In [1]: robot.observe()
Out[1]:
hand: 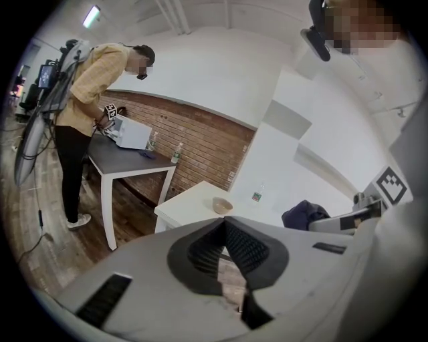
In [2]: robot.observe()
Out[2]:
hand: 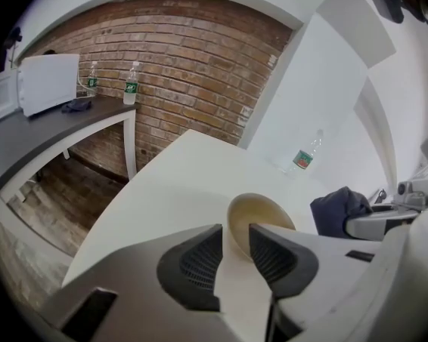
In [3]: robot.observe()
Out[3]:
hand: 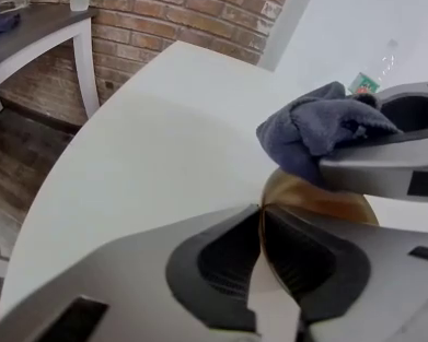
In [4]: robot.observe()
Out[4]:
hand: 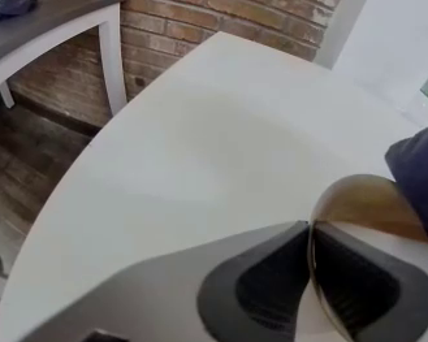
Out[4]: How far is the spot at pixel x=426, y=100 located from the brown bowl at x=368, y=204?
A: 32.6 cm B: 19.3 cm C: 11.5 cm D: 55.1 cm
A
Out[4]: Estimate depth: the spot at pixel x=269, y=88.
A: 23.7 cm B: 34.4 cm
A
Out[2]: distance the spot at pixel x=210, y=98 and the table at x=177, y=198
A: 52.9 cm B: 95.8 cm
A
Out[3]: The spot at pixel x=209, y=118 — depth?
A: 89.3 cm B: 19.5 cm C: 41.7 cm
B
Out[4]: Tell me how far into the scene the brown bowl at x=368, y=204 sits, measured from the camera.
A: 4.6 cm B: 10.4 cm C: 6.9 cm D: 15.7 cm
B
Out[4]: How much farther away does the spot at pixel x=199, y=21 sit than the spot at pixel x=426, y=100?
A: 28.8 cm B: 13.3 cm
A
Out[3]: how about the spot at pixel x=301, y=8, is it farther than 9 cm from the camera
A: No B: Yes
B
